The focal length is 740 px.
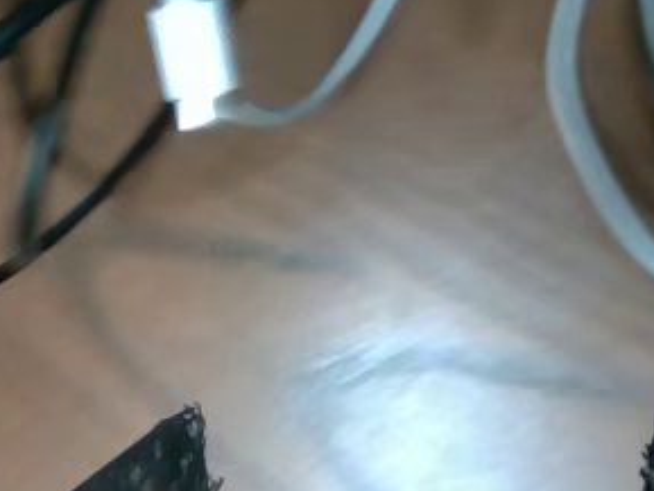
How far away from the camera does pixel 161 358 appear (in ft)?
0.785

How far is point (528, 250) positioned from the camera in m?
0.187

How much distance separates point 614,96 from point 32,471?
22.5cm

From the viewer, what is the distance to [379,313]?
0.207 meters

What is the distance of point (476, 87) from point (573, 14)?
0.100 feet

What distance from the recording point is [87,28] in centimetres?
24.0

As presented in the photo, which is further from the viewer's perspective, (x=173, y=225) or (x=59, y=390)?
(x=59, y=390)

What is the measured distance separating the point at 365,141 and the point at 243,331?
6.9 centimetres

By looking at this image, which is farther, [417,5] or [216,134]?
[216,134]

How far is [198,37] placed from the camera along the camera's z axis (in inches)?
4.87

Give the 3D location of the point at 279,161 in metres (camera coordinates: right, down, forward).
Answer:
(-0.013, -0.024, 0.216)

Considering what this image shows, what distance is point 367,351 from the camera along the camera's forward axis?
209 mm

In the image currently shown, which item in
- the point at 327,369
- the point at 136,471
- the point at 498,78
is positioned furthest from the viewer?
the point at 327,369

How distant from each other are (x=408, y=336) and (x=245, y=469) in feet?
0.225

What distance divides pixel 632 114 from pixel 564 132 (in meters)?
0.017

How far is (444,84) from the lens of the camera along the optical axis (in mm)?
193

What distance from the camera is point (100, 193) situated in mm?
244

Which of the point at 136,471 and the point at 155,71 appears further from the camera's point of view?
the point at 155,71

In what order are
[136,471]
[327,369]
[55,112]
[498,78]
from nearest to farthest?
[136,471] → [498,78] → [327,369] → [55,112]

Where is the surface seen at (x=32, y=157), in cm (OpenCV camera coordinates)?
(-9.6, -3.0, 25.4)

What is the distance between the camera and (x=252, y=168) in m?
0.220

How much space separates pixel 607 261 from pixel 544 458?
0.055 metres

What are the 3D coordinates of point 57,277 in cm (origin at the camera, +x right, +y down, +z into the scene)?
(-8.7, 1.0, 25.4)
